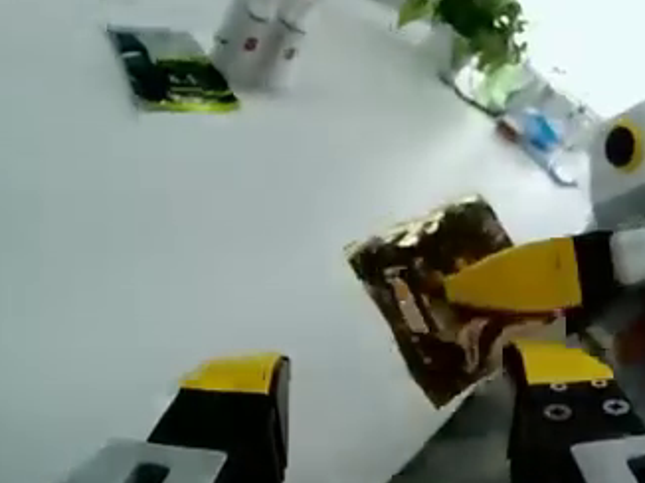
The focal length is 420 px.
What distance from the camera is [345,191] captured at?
397mm

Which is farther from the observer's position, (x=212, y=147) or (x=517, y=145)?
(x=517, y=145)

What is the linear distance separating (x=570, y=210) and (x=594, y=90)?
1.702 metres

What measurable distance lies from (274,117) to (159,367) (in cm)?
29.9

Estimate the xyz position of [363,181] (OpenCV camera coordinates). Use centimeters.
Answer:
(4.2, -6.2, 42.8)

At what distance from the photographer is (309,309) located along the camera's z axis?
277 millimetres

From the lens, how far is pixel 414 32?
135.0 cm

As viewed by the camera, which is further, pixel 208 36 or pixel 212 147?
pixel 208 36

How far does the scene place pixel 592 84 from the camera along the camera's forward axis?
6.211ft

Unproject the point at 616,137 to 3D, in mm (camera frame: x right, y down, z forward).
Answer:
(152, -49, 175)

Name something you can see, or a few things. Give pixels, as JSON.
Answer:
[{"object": "shiny gold-brown foil sachet", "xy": [432, 288]}]

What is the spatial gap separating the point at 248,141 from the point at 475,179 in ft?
1.256

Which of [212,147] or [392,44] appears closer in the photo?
[212,147]

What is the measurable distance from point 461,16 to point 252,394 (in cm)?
113.7

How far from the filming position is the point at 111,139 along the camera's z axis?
0.922 feet

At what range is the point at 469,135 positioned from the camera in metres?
0.751

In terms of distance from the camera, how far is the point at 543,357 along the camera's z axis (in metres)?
0.089

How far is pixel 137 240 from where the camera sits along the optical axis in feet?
0.792
